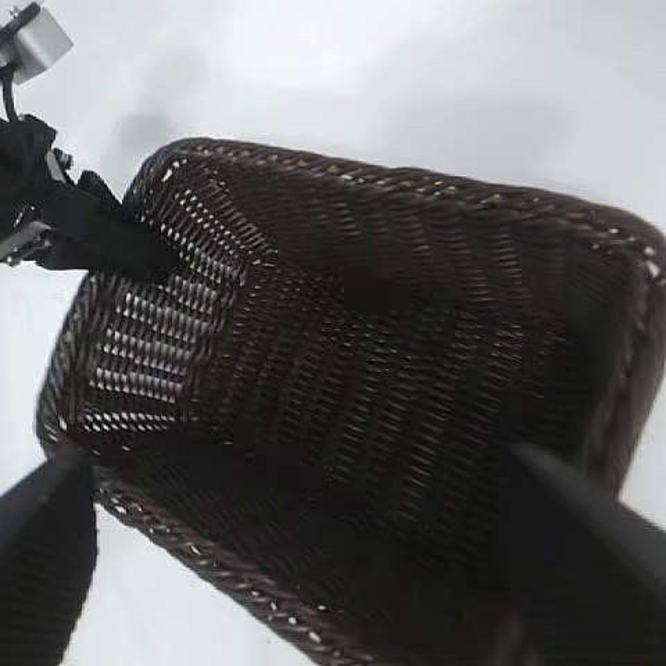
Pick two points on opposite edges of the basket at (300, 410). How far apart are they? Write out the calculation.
Real size ≈ 19.0 cm
Edges: (262, 619), (430, 172)
Apparent size = √((430 − 262)² + (619 − 172)²) = 478 px
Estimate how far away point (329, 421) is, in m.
0.399
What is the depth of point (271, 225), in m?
0.418
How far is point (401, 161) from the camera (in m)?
0.452
